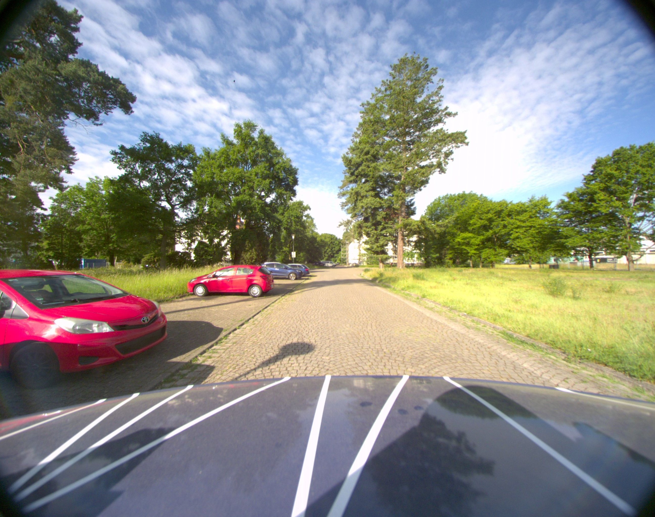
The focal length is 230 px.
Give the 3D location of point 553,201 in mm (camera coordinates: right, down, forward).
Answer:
(29473, -7887, 30238)

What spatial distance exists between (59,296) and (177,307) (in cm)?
465

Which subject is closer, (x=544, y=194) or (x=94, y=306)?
(x=94, y=306)

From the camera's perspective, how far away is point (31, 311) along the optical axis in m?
3.18

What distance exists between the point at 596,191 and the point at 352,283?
79.1ft

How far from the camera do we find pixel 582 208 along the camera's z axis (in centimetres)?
2245

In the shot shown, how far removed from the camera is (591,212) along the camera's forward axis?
22.6m

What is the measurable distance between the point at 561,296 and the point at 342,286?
10.2 metres

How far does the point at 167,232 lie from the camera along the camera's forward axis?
27.4 m

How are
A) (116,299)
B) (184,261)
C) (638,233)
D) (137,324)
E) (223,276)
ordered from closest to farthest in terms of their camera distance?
(137,324) < (116,299) < (223,276) < (638,233) < (184,261)

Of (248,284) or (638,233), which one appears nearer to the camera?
(248,284)

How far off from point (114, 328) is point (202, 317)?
4.09 m

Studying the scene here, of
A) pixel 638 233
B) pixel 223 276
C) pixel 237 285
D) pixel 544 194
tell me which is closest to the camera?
pixel 237 285

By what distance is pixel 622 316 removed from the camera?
607cm

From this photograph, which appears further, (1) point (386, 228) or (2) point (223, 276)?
(1) point (386, 228)

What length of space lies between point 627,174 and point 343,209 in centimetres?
2985

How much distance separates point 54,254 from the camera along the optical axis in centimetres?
3390

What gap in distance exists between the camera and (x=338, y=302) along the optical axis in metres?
9.05

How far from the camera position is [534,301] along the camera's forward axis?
8565mm

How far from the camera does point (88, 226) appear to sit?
1447 inches

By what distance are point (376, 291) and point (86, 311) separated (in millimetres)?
11163

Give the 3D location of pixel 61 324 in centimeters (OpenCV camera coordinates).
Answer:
(-362, 86, 311)

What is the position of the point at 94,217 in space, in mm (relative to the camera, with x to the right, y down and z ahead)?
(-37330, -6986, 36657)
